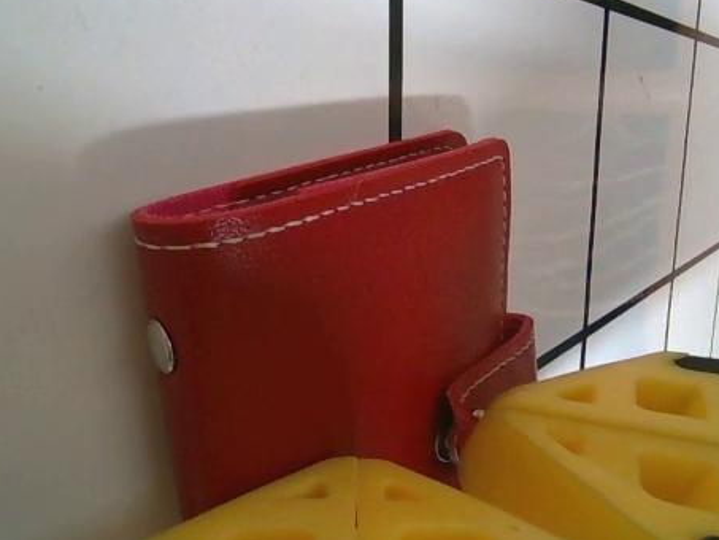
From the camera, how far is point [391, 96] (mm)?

111

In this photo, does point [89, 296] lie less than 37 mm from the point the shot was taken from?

no

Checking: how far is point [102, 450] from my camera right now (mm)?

78

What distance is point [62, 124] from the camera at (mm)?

68

